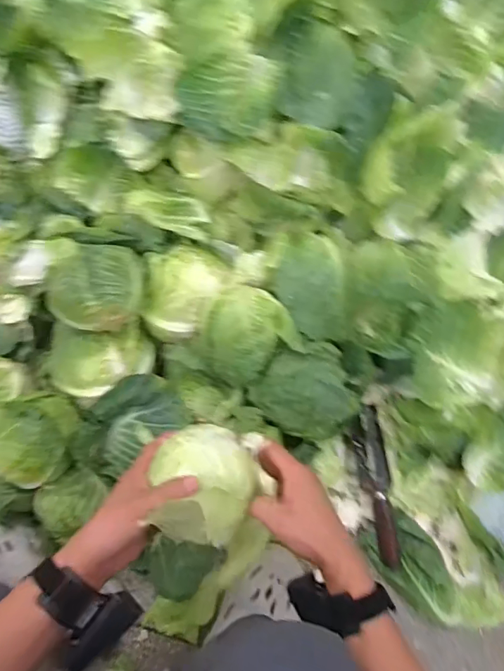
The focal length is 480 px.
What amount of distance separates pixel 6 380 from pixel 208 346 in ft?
0.984

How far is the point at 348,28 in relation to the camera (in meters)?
0.685

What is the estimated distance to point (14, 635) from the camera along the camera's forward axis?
0.380m

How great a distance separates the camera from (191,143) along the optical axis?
0.713m

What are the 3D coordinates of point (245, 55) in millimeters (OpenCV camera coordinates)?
(-9, -392, 666)

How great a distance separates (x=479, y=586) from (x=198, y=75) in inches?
33.31

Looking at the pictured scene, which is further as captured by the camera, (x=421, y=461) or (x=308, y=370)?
(x=421, y=461)

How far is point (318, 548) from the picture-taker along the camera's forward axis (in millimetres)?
461

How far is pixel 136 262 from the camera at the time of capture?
2.259 feet

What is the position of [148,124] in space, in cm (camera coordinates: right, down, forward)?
(-16.1, -33.1, 74.6)

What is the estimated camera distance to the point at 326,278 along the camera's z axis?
711 millimetres

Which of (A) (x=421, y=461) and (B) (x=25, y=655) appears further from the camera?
(A) (x=421, y=461)

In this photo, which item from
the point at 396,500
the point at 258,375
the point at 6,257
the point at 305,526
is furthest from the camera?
the point at 6,257

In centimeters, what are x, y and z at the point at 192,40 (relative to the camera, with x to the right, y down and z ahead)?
(-8.1, -40.3, 65.1)

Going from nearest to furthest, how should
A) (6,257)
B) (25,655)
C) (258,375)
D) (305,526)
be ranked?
(25,655), (305,526), (258,375), (6,257)

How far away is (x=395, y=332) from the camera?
2.486 feet

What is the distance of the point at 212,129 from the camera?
65.5cm

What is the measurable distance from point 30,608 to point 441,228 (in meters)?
0.747

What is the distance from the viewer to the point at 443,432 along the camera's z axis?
0.720 meters

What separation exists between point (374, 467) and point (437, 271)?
0.337 metres

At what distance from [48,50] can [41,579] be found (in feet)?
2.817

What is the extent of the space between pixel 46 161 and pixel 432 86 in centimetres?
62.7
